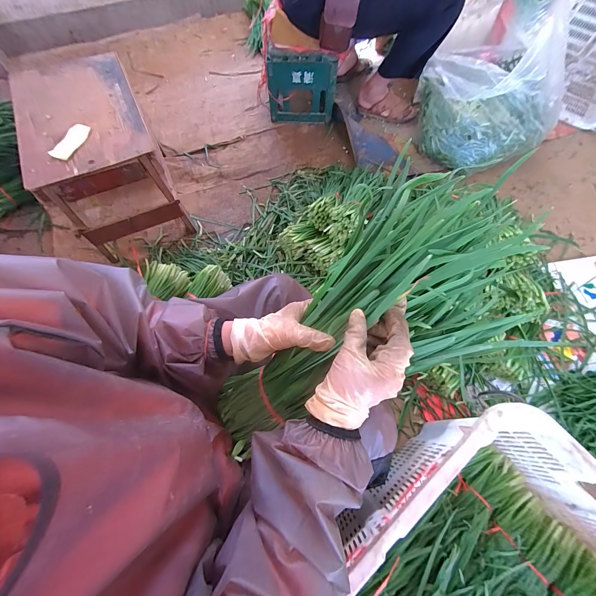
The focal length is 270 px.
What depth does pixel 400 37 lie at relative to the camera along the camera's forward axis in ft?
3.044

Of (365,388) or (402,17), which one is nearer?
(365,388)

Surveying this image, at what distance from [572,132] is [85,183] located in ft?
5.846

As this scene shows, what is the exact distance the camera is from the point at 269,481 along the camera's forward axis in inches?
10.38

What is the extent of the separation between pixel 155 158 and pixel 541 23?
1421 mm

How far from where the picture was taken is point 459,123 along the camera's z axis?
997 millimetres

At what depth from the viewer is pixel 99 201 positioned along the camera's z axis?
999mm

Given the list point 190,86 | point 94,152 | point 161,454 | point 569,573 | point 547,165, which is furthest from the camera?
point 190,86

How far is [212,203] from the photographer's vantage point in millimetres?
1024

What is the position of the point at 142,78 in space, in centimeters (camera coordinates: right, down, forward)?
(-68.6, -96.3, 119.9)

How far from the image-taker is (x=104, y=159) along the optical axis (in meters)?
0.660

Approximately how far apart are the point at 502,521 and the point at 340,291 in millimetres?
627

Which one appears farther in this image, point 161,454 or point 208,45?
point 208,45

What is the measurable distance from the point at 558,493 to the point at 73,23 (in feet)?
7.051

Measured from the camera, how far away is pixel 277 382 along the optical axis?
0.362 metres

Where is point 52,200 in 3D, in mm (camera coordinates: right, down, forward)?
(-594, -236, 659)

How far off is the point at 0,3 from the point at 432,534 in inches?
84.32

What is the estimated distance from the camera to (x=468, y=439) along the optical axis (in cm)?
45.0

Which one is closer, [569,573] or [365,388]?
[365,388]

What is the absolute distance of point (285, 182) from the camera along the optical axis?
106.5cm

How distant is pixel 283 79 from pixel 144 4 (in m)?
0.785

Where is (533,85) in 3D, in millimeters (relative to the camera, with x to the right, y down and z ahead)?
(787, -709, 910)

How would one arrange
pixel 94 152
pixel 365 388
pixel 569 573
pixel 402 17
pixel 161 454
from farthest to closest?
pixel 402 17, pixel 94 152, pixel 569 573, pixel 365 388, pixel 161 454
